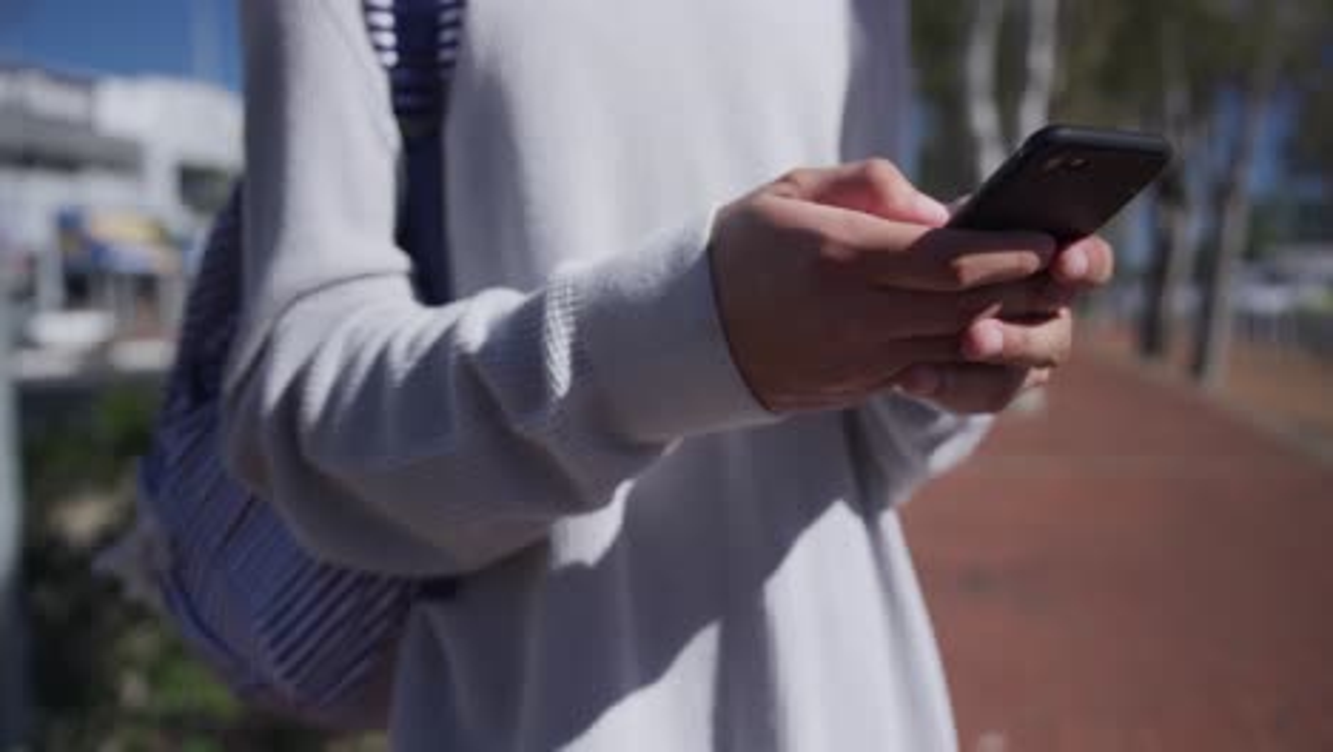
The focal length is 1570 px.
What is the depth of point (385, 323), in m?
0.810
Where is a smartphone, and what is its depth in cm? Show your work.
Location: (1066, 183)
Edges: (949, 223), (1169, 149)
Apparent size = sqrt((1169 - 949)^2 + (223 - 149)^2) = 232 px
True size: about 10.5 cm
Depth = focal length * true size / apparent size = 1570 * 10.5 / 232 = 71.1 cm
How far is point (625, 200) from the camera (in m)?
0.882
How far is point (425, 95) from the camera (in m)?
0.881
